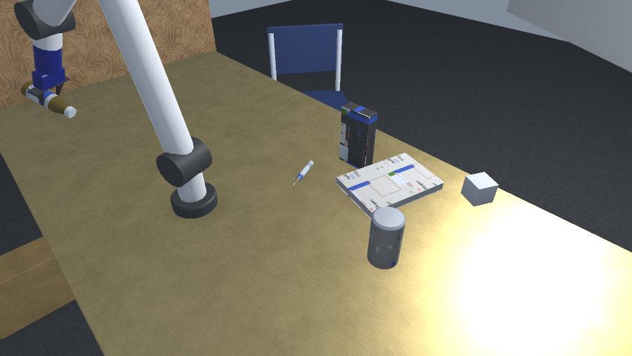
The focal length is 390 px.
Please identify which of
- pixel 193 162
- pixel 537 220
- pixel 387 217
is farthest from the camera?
pixel 537 220

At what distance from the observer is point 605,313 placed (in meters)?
0.718

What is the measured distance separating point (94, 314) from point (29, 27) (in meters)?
0.676

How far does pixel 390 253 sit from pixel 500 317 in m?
0.227

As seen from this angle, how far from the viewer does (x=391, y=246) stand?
2.471 feet

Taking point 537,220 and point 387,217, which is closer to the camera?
point 387,217

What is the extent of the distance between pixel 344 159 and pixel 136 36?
60.4 cm

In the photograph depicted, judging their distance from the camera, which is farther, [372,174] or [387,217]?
[372,174]

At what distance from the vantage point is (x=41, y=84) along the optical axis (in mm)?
1000

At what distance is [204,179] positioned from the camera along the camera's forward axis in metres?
1.044

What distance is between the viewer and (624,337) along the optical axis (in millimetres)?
682

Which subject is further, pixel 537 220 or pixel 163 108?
pixel 537 220

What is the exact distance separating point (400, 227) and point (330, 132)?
568 millimetres

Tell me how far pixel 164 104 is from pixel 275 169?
1.221 ft

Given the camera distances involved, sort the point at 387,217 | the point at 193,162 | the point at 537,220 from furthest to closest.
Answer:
the point at 537,220 → the point at 193,162 → the point at 387,217

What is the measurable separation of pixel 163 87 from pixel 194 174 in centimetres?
19.9

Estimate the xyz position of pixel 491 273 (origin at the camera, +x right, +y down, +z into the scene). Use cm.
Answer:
(36.0, 19.5, 79.3)

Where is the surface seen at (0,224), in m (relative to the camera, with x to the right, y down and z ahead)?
(-1.712, 0.254, 2.096)

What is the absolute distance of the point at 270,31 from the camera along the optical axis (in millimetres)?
2083

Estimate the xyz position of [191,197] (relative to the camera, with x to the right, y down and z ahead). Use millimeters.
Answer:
(-292, 46, 907)

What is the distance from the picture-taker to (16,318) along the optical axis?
157.3 centimetres

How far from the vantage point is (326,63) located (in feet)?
7.366

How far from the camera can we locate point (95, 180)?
1.040 meters
